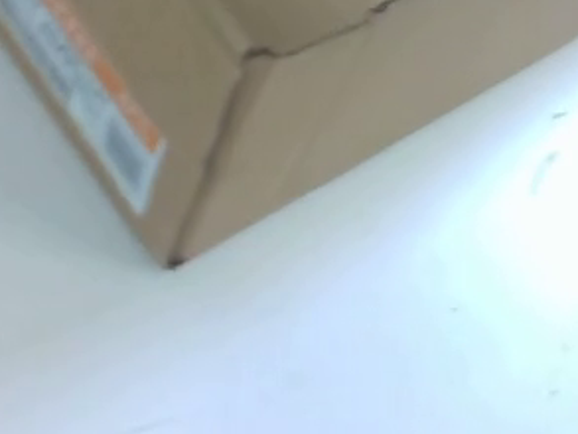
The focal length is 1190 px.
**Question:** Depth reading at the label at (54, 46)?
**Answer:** Around 35.2 cm.

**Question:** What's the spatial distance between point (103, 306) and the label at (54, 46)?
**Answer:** Around 8.3 cm.

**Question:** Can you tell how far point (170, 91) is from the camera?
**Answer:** Around 29.9 cm.

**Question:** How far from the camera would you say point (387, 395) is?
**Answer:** Around 38.5 cm.

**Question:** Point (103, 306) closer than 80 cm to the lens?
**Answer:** Yes.

